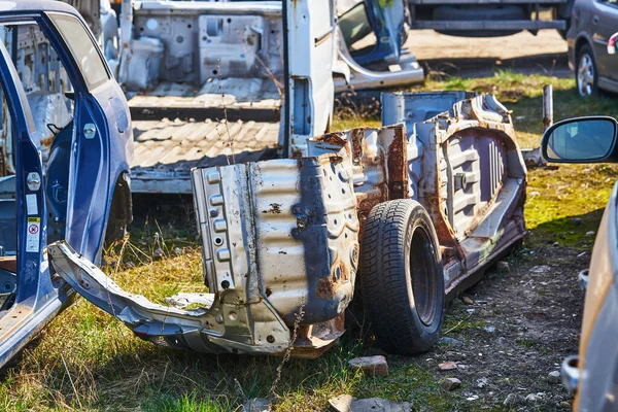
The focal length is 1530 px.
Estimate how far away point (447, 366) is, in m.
7.38
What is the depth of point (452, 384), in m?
7.03
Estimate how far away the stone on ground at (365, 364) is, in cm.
719.2
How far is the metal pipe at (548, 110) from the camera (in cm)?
1132.8
